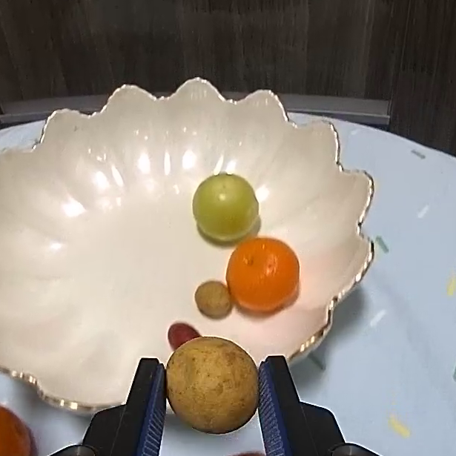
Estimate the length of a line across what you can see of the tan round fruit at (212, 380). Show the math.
Real size ~ 2.6 cm
Opposite edges: (212, 336), (212, 434)
Apparent size = 434 - 336 = 98 px
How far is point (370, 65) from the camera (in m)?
0.52
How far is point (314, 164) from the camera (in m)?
0.33
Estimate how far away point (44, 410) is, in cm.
26.6
